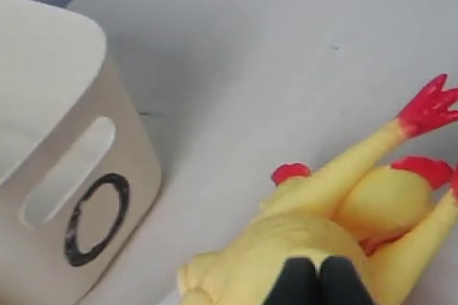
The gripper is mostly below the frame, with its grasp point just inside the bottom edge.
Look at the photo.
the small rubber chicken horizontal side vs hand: right
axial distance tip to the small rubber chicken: 18 cm
